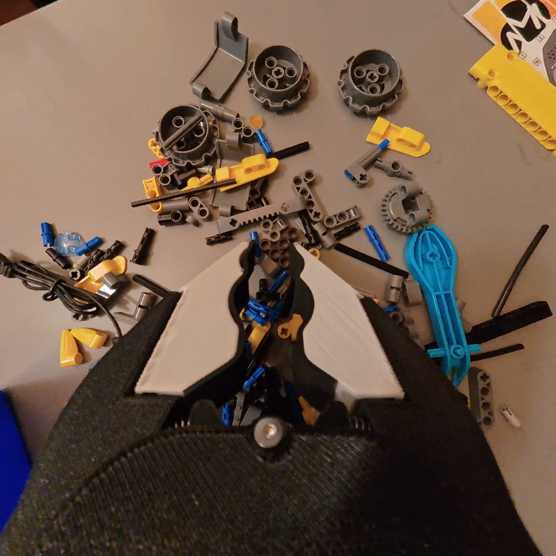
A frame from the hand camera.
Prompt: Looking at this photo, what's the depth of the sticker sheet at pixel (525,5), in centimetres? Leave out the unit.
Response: 16.5

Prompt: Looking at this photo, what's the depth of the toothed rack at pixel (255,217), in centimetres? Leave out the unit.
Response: 14.8

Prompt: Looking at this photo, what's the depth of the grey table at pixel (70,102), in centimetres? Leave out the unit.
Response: 16.3

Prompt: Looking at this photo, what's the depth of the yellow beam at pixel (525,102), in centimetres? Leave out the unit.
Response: 15.5

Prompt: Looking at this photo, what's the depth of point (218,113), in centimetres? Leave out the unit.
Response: 15.7

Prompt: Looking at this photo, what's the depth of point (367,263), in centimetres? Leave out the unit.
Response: 15.8

